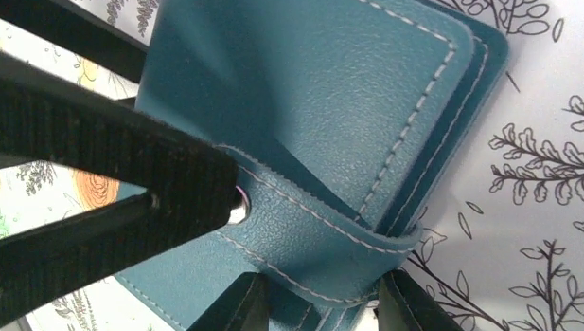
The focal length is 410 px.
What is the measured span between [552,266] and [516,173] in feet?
0.062

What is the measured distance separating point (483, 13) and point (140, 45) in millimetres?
90

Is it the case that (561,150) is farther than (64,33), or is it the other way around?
(64,33)

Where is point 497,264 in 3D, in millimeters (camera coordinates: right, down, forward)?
(42, 20, 81)

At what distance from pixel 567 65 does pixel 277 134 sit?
5.5cm

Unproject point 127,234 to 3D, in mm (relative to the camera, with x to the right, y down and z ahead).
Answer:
(-28, 12, 73)

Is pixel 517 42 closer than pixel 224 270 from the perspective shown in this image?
Yes

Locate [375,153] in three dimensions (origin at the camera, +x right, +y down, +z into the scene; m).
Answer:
(0.015, -0.002, 0.074)

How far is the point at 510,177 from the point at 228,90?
0.197 feet

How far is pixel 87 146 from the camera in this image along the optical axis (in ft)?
0.205

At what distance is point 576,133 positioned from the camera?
69 mm

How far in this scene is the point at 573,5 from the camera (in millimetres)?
67

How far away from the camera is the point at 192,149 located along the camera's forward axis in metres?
0.073

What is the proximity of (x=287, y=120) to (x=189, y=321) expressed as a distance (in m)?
0.063

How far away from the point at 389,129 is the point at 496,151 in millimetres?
24

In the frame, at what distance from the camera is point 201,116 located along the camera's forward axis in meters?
0.092

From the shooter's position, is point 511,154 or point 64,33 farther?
point 64,33

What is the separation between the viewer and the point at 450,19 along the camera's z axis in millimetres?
63

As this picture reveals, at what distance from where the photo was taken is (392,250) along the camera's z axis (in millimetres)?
78

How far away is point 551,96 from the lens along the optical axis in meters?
0.071

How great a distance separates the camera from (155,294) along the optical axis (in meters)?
0.116
